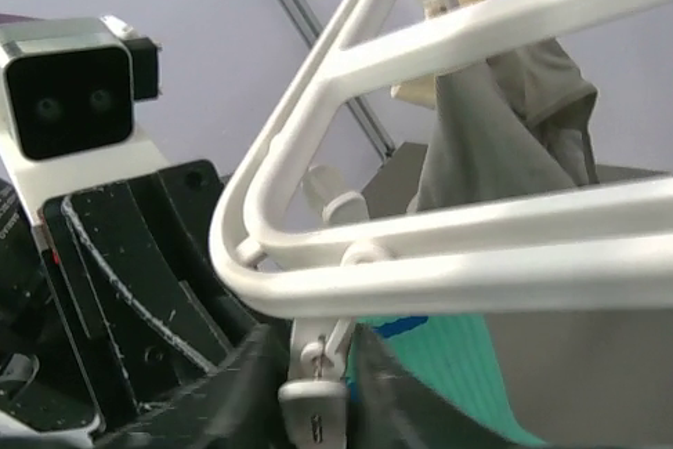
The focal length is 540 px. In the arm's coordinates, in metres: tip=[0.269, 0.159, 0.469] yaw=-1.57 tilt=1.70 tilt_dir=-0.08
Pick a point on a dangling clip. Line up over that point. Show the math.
Dangling clip: at (324, 408)
Spot straight below the gripper: below the picture
Offset right in the picture ≈ 0.003 m
Offset up in the picture ≈ -0.024 m (measured parallel to the ground, though from here the point appears above the landing spot)
Picture right, in the arm's axes = (cos(yaw), sin(yaw)) = (cos(-1.57), sin(-1.57)) = (0.001, -1.000)
Picture up, in the arm's axes = (-sin(yaw), cos(yaw)) = (1.000, 0.001)
Move = offset right × picture right + offset up × picture up = 0.003 × (0.001, -1.000) + (-0.024) × (1.000, 0.001) = (-0.024, -0.003) m
New position = tip + move = (0.269, 0.159) + (-0.024, -0.003) = (0.245, 0.156) m
Length of the move = √((-0.024)² + (-0.003)²) = 0.024 m
Already lined up (within 0.02 m)? 0.024 ≥ 0.02, so no
